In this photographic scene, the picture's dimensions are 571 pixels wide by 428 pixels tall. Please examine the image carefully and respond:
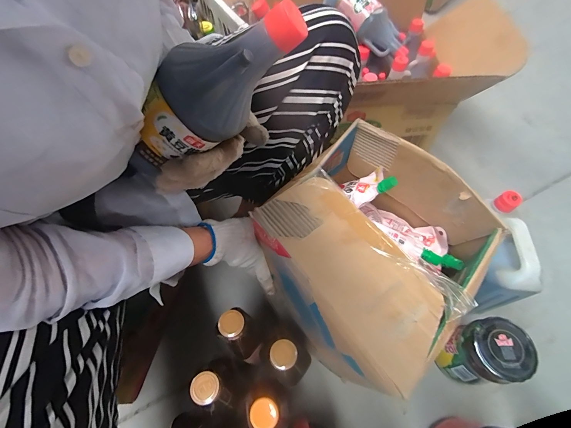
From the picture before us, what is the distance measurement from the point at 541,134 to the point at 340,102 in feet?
2.38

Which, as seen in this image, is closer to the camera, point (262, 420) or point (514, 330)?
point (262, 420)

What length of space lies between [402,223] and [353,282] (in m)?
0.23

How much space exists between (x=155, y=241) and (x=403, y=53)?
633mm

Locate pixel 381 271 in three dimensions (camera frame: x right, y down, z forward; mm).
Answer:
(108, 65, 323)

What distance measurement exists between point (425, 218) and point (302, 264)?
10.15 inches

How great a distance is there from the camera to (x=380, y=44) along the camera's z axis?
0.64m

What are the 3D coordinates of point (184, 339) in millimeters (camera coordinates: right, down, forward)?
(-197, 246, 563)

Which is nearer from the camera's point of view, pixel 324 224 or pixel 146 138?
pixel 146 138

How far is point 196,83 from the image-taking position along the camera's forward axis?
0.749 feet

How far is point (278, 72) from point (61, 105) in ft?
0.83

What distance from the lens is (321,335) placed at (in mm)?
373

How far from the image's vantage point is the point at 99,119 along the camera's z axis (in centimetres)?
17.8

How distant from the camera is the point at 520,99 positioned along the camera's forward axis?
2.757 ft

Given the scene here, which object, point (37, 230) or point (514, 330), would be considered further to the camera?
point (514, 330)

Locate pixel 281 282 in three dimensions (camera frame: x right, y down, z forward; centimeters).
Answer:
(-0.5, 9.9, 41.7)

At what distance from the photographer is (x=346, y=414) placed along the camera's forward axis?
19.69 inches

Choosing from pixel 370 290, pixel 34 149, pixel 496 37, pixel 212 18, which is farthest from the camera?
pixel 212 18

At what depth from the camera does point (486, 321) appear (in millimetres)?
421

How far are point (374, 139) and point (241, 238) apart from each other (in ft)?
0.83

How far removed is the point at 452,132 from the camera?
2.765 feet

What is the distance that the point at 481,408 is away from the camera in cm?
48.8

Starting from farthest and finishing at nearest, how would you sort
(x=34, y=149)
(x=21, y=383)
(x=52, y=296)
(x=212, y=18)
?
1. (x=212, y=18)
2. (x=52, y=296)
3. (x=21, y=383)
4. (x=34, y=149)
